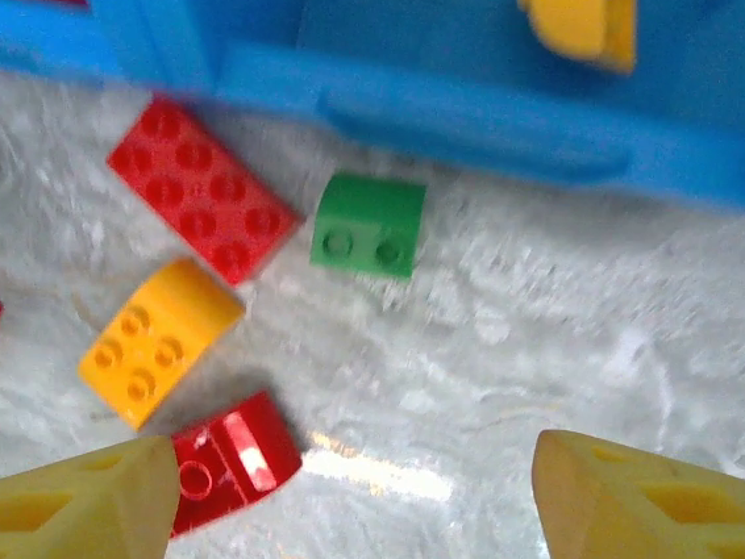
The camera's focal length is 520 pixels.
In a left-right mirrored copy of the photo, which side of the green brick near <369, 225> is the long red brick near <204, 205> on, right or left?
right
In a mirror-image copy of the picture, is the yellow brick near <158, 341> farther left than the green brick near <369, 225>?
no
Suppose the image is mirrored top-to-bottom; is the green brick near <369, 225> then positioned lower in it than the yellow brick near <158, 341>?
yes
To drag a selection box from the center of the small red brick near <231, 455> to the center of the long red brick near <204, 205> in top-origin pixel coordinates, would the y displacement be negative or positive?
negative
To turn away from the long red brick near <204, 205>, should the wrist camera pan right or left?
right
